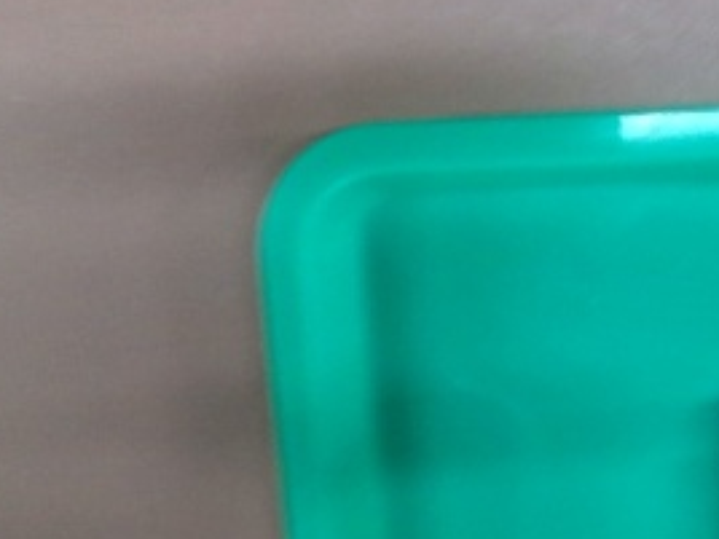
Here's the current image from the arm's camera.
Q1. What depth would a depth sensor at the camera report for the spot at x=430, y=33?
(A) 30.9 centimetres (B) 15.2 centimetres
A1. (A) 30.9 centimetres

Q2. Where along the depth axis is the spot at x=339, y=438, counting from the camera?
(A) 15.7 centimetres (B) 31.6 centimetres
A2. (B) 31.6 centimetres

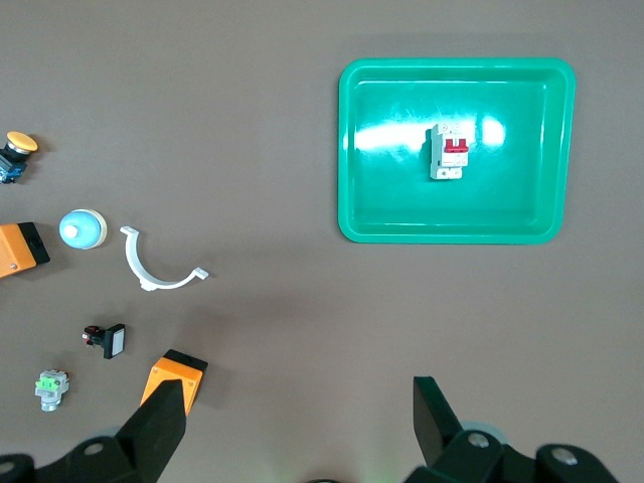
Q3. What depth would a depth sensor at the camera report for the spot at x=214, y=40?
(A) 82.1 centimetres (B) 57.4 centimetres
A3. (B) 57.4 centimetres

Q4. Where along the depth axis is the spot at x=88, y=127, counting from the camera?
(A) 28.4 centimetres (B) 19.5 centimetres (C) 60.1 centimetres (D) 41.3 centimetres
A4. (C) 60.1 centimetres

